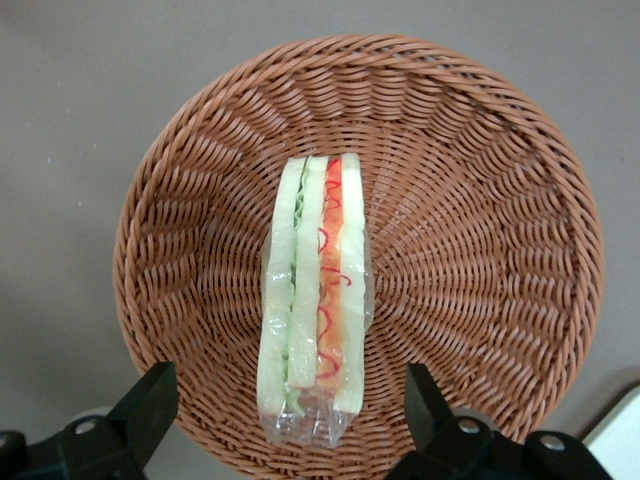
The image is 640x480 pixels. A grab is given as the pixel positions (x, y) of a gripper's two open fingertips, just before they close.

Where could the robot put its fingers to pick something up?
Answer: [[246, 283], [387, 285]]

